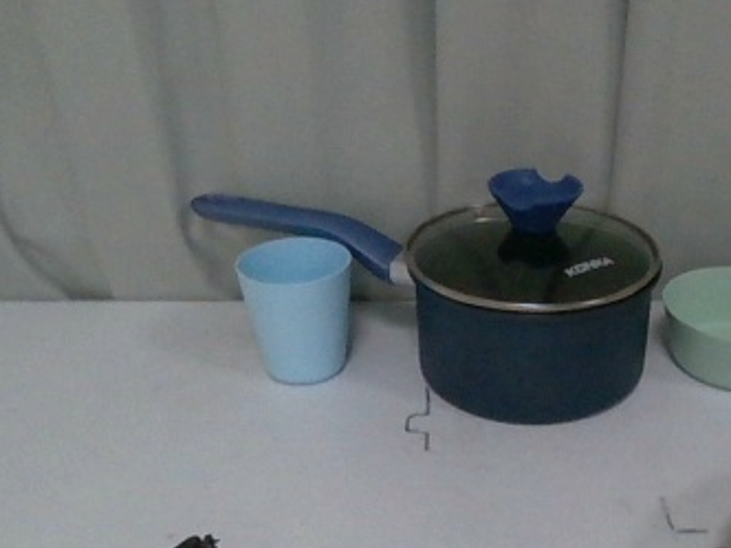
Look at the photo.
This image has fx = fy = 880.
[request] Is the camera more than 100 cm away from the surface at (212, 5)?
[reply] no
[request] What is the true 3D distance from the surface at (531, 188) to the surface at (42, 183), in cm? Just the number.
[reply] 36.7
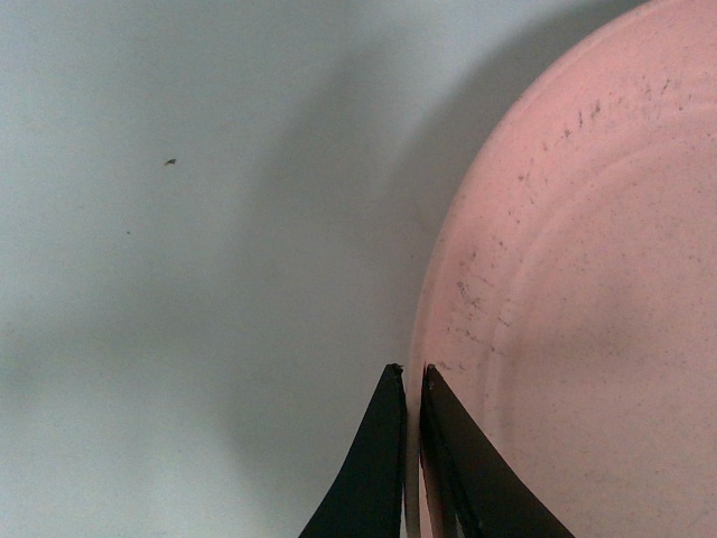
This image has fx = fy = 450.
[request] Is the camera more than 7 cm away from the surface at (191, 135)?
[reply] yes
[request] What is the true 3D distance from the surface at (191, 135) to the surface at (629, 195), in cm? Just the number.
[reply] 12.0
